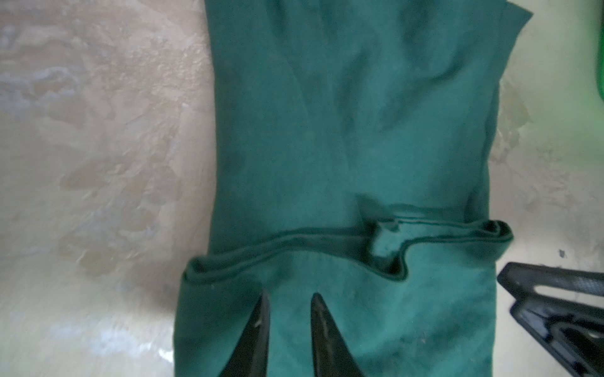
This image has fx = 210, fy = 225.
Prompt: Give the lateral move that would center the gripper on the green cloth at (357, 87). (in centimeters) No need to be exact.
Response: right by 4

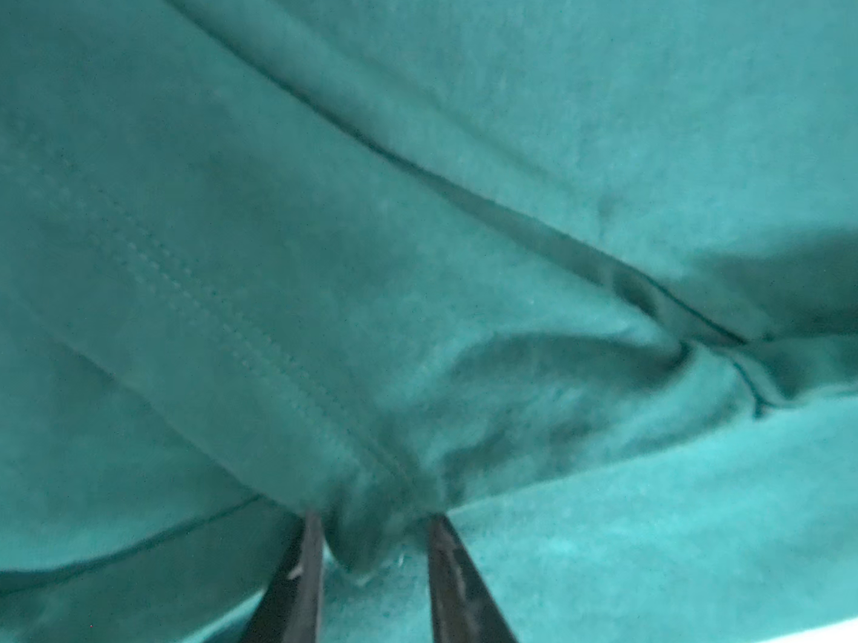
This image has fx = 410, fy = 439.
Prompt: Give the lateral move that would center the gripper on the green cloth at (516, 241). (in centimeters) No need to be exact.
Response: right by 3

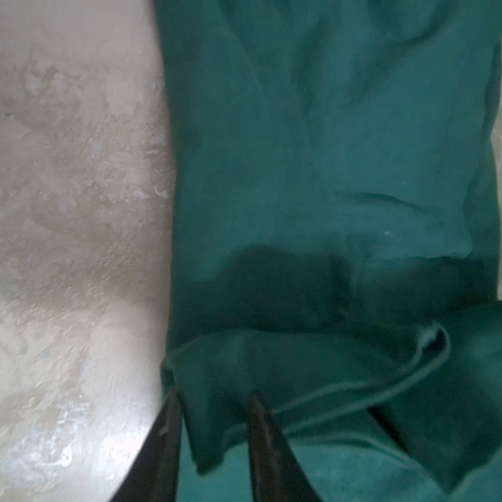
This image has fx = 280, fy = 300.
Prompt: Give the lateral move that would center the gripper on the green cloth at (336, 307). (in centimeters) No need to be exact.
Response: right by 7

